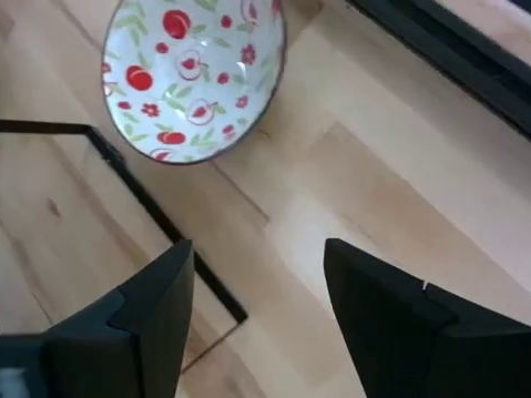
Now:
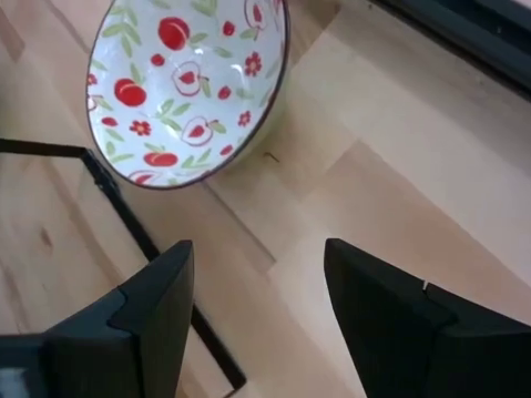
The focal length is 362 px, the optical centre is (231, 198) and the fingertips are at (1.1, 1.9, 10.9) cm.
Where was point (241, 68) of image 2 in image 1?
[237, 57]
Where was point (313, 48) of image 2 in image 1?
[299, 40]
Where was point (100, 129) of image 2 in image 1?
[117, 112]
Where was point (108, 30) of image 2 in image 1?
[119, 22]
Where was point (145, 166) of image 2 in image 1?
[159, 145]
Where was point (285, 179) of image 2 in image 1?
[276, 152]
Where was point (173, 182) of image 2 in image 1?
[189, 159]
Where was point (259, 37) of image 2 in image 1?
[254, 31]
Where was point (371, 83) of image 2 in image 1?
[349, 74]
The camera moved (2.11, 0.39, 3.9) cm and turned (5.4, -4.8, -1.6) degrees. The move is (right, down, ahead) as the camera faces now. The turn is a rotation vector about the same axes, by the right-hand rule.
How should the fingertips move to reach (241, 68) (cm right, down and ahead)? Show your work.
In image 1: (237, 57)
Lens distortion: small
Corrected for the turn = (237, 57) rotated by (-5.4, 4.8, 1.6) degrees = (270, 95)
Disparity in x = 270 - 241 = 29 px
Pixels from centre = 270 - 231 = 39 px
Depth = (focal length * move right - pixels from centre * move ahead) / disparity = (362 * 2.11 - 39 * 3.9) / 29 = (763.82 - 152.1) / 29 = 611.72 / 29 = 21.1 cm
Right of the camera = (x - centre x) * depth / focal length = (241 - 231) * 21.1 / 362 = 0.6 cm
Down from the camera = (y - centre y) * depth / focal length = (68 - 198) * 21.1 / 362 = -7.6 cm
Offset = (right, down, depth) - fingertips = (0.6, -7.6, 21.1) - (1.1, 1.9, 10.9) = (-0.5, -9.5, 10.2) cm
Between the fingers? no
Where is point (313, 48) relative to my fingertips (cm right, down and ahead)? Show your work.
In image 1: (299, 40)
Lens distortion: small
Corrected for the turn = (299, 40) rotated by (-5.4, 4.8, 1.6) degrees = (332, 79)
Disparity in y = 79 - 48 = 31 px
Pixels from centre = 79 - 198 = -119 px
Depth = (focal length * move down - pixels from centre * move ahead) / disparity = (362 * 0.39 - (-119) * 3.9) / 31 = (141.18 - (-464.1)) / 31 = 605.28 / 31 = 19.5 cm
Right of the camera = (x - centre x) * depth / focal length = (313 - 231) * 19.5 / 362 = 4.4 cm
Down from the camera = (y - centre y) * depth / focal length = (48 - 198) * 19.5 / 362 = -8.1 cm
Offset = (right, down, depth) - fingertips = (4.4, -8.1, 19.5) - (1.1, 1.9, 10.9) = (3.3, -10.0, 8.6) cm
Between the fingers? no
